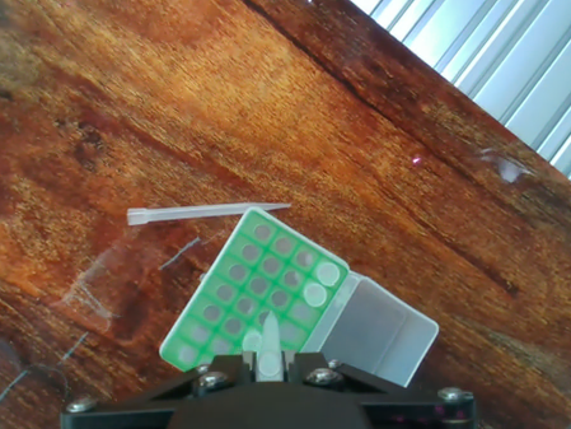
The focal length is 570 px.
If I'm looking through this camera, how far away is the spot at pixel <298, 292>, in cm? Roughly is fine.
approx. 41 cm
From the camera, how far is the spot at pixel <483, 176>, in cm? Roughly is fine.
approx. 55 cm
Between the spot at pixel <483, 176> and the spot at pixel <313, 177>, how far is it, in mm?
approx. 164 mm
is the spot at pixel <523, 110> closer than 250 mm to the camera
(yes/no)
no
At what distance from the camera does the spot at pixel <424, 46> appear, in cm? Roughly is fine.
approx. 55 cm
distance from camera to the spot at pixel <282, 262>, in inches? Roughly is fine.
approx. 16 in
